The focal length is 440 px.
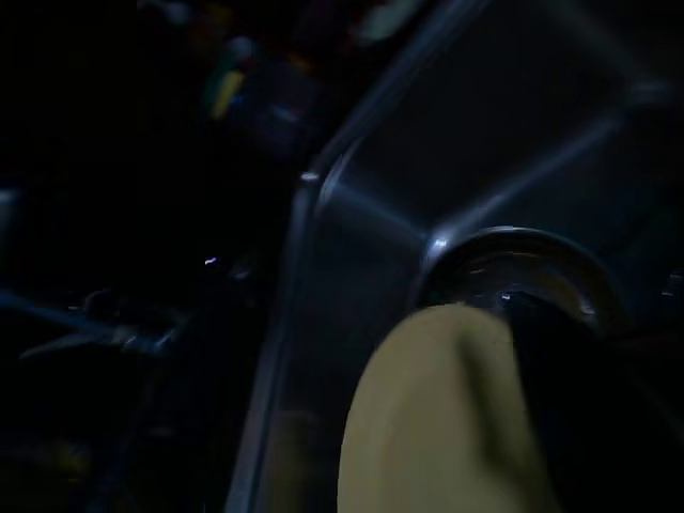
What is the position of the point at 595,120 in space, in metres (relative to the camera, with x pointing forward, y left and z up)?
(0.402, -0.234, 0.124)

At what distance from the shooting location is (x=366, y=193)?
1.670 ft

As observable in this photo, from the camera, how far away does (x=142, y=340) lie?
1.326 feet

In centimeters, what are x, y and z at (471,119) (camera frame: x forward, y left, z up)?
(44.2, -13.0, 13.7)

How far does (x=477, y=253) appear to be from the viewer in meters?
0.377

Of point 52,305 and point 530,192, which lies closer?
point 52,305

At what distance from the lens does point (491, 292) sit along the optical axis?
0.374 m

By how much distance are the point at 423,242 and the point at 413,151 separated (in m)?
0.116

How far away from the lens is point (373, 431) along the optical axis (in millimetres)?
299

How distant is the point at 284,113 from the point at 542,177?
0.365 metres

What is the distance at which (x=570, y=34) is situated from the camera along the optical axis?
1.160ft

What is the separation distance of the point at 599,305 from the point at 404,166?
255 millimetres

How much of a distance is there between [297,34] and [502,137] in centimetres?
32.5

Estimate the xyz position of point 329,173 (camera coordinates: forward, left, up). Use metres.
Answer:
(0.513, 0.016, 0.095)

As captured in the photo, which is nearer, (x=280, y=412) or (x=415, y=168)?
(x=280, y=412)

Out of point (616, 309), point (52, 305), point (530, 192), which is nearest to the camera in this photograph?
point (616, 309)

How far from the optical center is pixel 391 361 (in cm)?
30.4

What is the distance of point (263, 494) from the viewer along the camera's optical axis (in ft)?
1.134

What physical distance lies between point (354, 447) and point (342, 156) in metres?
0.317

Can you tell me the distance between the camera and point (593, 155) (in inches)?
16.17

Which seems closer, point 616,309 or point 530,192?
point 616,309

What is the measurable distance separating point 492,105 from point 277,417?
0.356 m

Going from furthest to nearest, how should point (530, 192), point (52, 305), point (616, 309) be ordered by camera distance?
point (530, 192), point (52, 305), point (616, 309)
